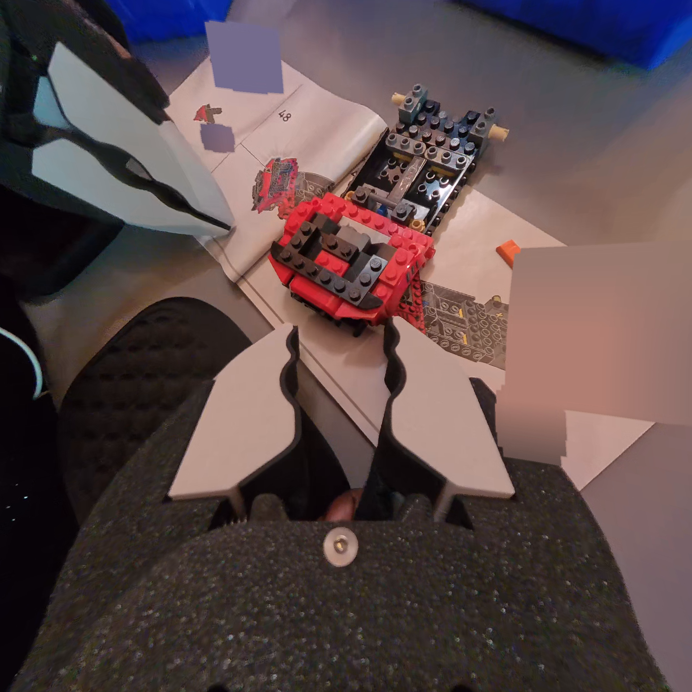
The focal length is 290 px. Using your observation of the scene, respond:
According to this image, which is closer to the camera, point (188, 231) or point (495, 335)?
point (495, 335)

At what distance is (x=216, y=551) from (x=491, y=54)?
258 mm

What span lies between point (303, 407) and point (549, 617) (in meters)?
0.121

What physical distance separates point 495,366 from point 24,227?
13.31 inches

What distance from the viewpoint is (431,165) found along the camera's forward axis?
0.151 metres

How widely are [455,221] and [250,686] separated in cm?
17.1

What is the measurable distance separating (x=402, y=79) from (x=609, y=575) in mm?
244

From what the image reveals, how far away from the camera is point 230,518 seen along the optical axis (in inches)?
2.52

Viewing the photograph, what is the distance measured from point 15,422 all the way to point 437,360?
0.248 meters

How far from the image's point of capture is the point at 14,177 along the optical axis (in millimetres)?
146

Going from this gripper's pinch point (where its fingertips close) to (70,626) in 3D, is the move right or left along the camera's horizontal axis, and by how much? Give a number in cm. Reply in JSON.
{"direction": "left", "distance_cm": 4.1}

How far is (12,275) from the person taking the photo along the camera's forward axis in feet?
0.698

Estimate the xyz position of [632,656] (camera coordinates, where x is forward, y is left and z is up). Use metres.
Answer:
(0.041, -0.041, -0.044)

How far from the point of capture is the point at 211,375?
0.488ft

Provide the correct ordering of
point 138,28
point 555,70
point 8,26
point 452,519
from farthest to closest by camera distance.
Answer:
point 138,28, point 555,70, point 8,26, point 452,519

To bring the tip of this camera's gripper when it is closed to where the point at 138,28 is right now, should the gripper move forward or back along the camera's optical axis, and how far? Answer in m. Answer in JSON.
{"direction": "forward", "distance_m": 0.106}

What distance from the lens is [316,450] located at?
13.3 cm

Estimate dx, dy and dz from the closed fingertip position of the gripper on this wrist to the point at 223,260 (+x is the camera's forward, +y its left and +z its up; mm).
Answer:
(41, 77, 45)

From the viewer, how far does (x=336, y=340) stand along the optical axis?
6.04 inches

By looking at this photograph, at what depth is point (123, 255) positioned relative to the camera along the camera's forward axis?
0.698 feet

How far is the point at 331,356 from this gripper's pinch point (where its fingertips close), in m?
0.019

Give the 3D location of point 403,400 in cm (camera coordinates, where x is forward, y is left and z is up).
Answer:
(8.4, -1.7, -1.6)

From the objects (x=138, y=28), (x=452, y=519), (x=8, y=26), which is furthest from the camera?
(x=138, y=28)

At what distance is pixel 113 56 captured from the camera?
12.5 cm

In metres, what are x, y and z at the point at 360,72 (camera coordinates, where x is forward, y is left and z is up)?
(0.191, -0.009, 0.180)

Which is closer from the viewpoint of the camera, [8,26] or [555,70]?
[8,26]

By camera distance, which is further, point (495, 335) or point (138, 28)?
point (138, 28)
